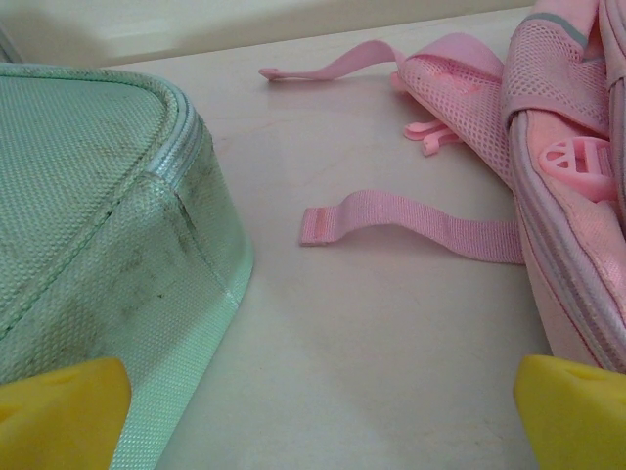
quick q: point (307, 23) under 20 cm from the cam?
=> no
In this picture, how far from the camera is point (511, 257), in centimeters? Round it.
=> 18 cm
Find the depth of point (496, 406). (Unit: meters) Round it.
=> 0.14 m
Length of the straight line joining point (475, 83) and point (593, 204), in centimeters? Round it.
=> 13 cm
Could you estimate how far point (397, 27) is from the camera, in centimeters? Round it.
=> 37 cm
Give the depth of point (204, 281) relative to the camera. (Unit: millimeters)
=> 153 mm
